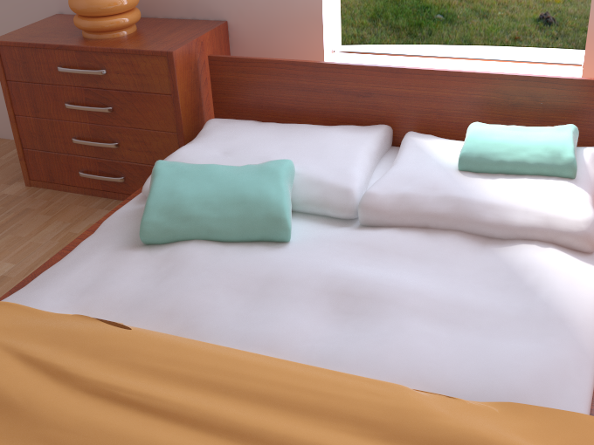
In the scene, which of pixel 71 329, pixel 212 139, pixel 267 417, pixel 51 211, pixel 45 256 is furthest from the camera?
pixel 51 211

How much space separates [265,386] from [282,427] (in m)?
0.12

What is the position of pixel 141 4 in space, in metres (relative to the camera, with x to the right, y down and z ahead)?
(-0.62, -0.87, 3.07)

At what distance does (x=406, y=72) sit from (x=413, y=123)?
174mm

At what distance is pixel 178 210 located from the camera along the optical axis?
2056 mm

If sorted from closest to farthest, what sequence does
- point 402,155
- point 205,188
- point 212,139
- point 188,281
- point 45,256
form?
1. point 188,281
2. point 205,188
3. point 402,155
4. point 212,139
5. point 45,256

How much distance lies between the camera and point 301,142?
96.8 inches

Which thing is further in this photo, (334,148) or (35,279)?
(334,148)

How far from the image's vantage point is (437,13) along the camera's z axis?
4697mm

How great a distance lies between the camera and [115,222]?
7.25 feet

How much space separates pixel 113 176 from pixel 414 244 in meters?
1.44

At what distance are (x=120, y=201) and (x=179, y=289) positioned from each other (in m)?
1.26

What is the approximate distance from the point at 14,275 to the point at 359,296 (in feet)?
4.41

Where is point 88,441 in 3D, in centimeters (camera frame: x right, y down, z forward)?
(-38, 40, 140)

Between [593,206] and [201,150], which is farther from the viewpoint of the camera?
[201,150]

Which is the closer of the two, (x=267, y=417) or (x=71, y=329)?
(x=267, y=417)

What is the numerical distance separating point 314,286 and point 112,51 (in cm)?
135

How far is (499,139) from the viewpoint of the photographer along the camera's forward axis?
7.23 feet

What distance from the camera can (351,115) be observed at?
266 centimetres

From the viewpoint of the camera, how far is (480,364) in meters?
1.59

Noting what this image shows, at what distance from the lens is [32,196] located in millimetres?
3116

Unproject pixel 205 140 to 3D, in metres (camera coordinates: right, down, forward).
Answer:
(-0.30, -0.27, 2.50)

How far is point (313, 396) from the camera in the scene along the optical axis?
4.82 feet
